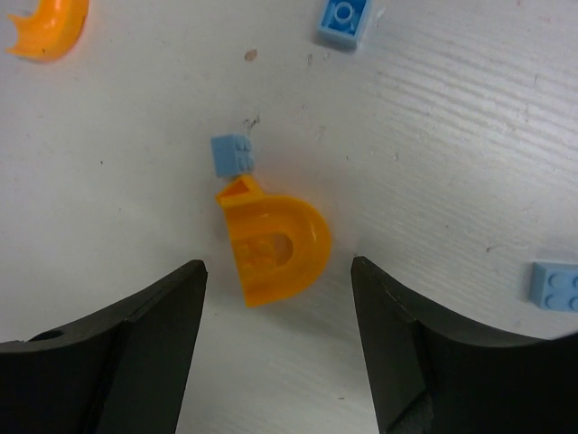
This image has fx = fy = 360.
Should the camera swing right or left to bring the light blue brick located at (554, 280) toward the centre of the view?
right
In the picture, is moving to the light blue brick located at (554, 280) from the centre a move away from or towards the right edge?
towards
